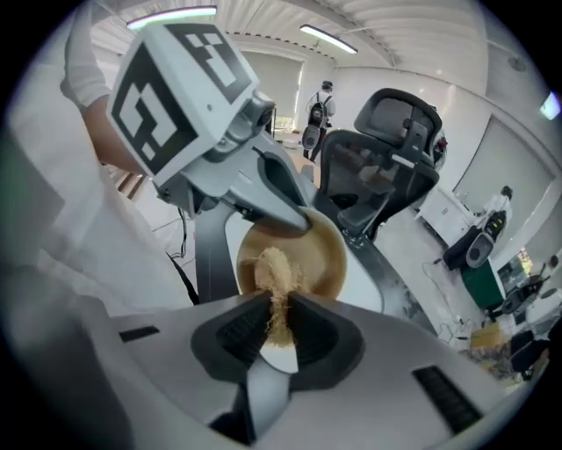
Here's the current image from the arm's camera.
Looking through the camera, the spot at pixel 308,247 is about 147 millimeters away.
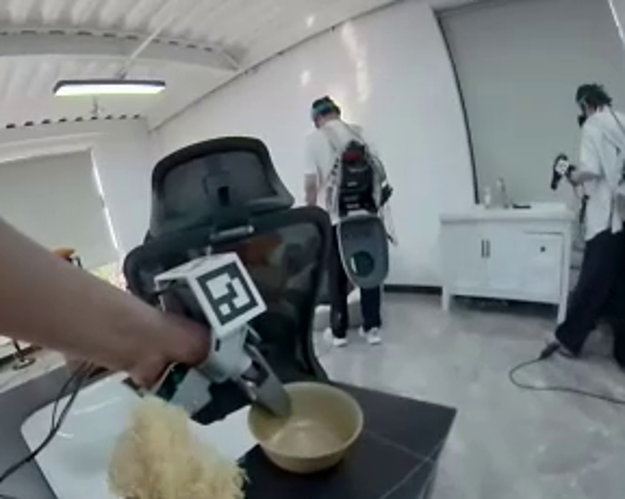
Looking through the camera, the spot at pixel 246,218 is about 716 millimeters away.
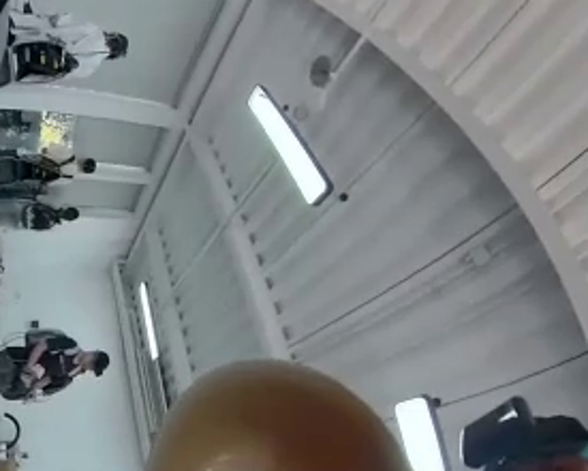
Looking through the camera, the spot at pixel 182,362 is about 3631 millimeters away.
